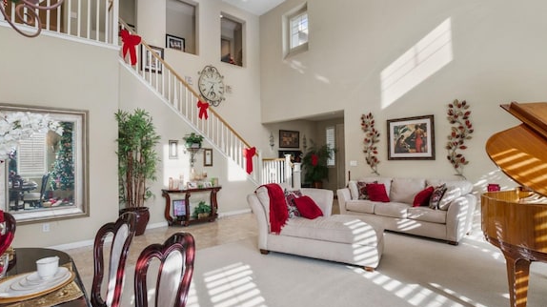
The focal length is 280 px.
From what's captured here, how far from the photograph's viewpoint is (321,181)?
943 cm

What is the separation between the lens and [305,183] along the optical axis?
9.27m

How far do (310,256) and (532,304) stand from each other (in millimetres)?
2084

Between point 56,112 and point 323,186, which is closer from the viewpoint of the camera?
point 56,112

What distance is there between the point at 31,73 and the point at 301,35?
615 cm

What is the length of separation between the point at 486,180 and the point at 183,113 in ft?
19.7

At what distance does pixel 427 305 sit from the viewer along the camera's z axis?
2464mm

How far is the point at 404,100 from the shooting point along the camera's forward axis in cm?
558

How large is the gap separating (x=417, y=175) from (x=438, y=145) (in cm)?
68

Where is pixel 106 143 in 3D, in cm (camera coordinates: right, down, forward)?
(-278, -17, 459)

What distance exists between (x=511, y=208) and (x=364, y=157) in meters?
4.29

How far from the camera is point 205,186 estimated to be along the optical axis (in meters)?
5.96

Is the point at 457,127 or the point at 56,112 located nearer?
the point at 56,112

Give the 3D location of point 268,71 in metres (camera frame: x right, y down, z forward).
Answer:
(-0.16, -2.44, 8.41)

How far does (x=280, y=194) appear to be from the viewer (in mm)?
3904

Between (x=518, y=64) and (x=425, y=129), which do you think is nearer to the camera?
(x=518, y=64)

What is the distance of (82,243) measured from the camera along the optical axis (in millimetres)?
4328

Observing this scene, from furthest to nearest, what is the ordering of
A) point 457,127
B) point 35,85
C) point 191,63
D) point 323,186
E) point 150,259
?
point 323,186, point 191,63, point 457,127, point 35,85, point 150,259

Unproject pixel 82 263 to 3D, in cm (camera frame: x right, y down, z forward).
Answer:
(-247, 142, 356)

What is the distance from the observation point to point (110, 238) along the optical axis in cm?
455

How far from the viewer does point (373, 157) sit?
19.8ft

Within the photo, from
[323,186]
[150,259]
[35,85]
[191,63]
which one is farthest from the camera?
[323,186]

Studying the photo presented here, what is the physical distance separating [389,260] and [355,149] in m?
3.17
